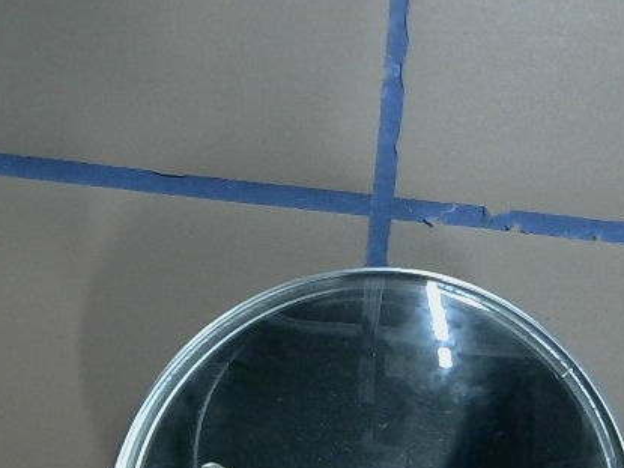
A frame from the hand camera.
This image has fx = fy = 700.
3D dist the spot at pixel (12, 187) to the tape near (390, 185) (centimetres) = 16.7
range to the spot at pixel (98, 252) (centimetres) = 31.5
